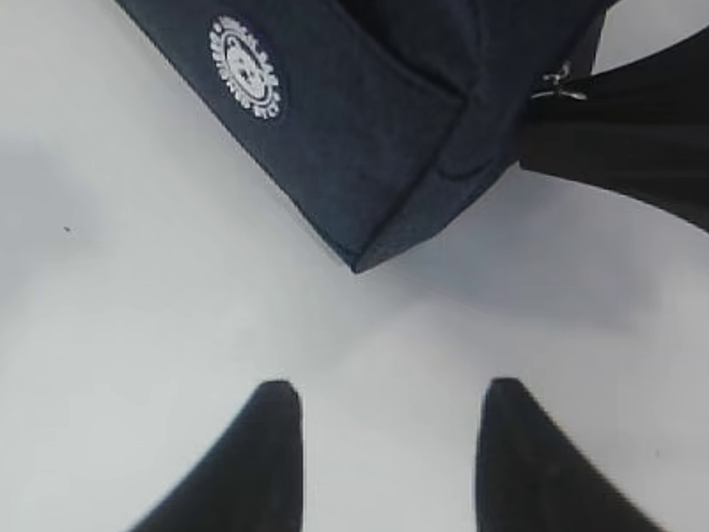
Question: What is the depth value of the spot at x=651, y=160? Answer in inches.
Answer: 8.5 in.

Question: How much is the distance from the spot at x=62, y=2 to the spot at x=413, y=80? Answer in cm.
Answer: 19.9 cm.

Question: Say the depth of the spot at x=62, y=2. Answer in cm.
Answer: 34.4 cm.

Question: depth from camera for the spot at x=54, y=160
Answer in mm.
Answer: 328 mm.

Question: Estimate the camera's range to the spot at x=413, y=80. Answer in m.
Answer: 0.205 m.

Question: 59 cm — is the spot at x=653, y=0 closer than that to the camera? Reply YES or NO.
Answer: YES.

